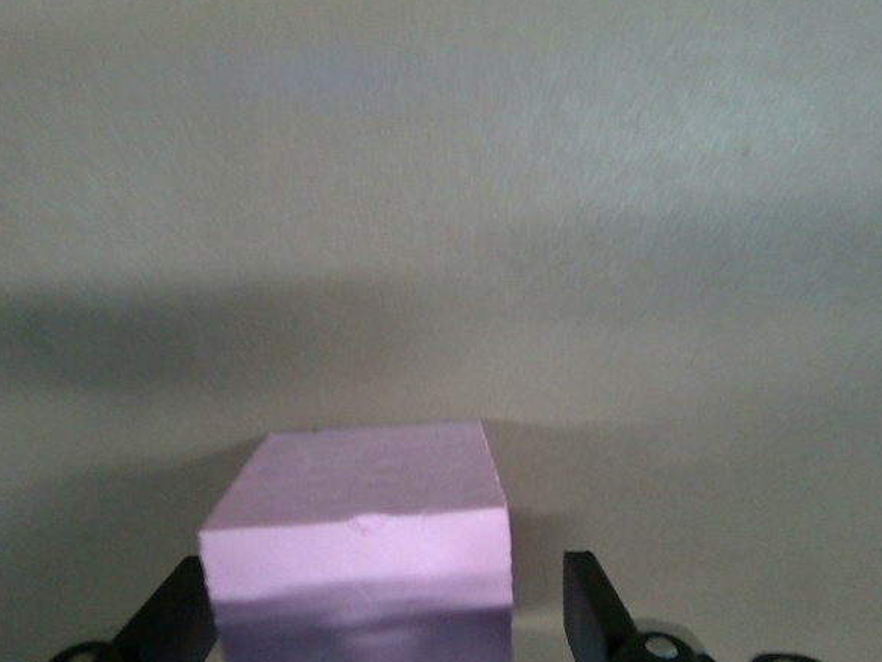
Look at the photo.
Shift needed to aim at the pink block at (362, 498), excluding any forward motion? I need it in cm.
Left 0.5 centimeters; up 3.1 centimeters
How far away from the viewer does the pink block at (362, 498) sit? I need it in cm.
Roughly 12.8 centimeters
